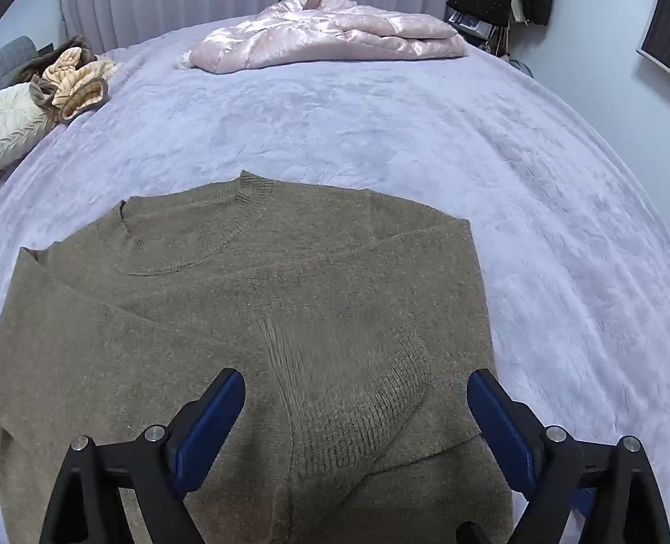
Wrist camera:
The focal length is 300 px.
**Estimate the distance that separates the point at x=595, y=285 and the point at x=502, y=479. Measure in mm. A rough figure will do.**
Approximately 189 millimetres.

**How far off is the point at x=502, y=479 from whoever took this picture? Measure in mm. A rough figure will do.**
Approximately 115 millimetres.

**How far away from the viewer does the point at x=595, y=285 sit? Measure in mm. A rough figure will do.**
Approximately 188 millimetres.

